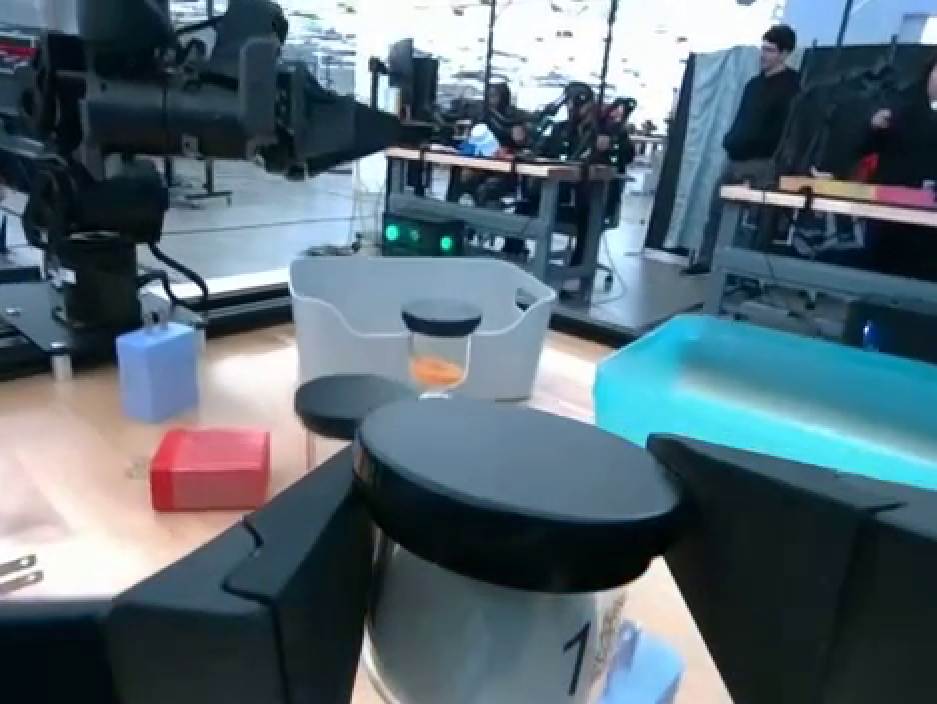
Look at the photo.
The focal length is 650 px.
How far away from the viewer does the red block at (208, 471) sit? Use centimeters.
about 33 cm
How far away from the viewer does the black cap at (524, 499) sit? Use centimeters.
about 8 cm
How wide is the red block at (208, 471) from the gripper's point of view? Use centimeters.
about 6 cm
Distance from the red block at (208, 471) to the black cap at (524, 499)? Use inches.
about 11 in
